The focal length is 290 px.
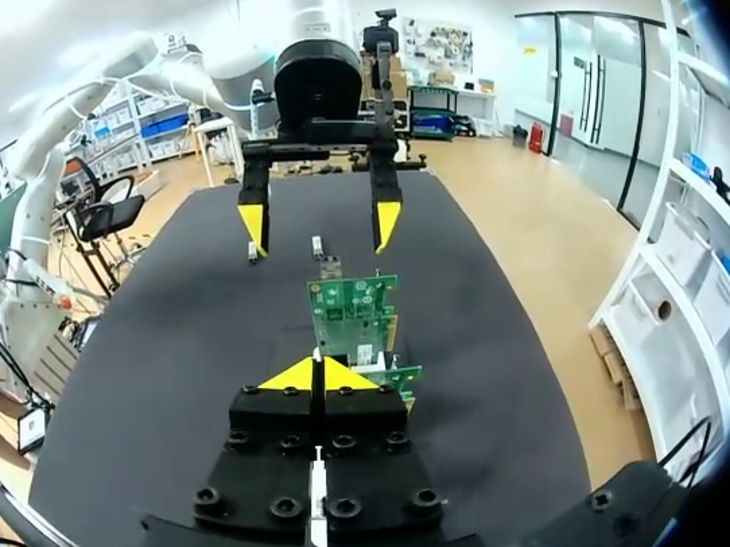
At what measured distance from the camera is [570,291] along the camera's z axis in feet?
4.63

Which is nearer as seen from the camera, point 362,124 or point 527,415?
point 362,124

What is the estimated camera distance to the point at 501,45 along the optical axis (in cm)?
306.2

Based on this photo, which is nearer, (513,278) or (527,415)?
(527,415)

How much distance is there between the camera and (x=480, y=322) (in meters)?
0.35

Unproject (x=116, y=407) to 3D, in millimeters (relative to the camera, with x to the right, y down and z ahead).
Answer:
(-300, 178, 222)

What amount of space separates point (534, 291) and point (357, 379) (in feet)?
5.43

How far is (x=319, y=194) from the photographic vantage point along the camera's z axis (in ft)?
2.01

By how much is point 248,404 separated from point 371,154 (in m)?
0.21

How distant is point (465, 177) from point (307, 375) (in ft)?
9.33

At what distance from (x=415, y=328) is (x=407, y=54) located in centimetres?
434.6

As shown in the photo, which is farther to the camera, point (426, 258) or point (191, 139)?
point (191, 139)

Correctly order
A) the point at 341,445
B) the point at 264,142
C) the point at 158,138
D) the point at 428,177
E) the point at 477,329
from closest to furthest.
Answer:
the point at 341,445 → the point at 264,142 → the point at 477,329 → the point at 428,177 → the point at 158,138

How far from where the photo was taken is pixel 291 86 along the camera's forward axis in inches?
6.76

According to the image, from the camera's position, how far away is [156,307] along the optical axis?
0.36 meters

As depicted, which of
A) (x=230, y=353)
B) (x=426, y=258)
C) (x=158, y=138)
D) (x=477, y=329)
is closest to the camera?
(x=230, y=353)

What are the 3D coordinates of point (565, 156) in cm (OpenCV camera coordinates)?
(306.5, -164.4, 320.9)

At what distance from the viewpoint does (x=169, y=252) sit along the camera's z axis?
463mm

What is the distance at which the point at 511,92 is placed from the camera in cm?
357.9

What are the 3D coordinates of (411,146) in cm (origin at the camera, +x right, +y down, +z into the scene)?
(61.5, -157.5, 327.7)

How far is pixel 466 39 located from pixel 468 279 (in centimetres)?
466.5

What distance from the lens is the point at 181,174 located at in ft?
9.42

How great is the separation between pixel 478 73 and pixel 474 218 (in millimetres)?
3232
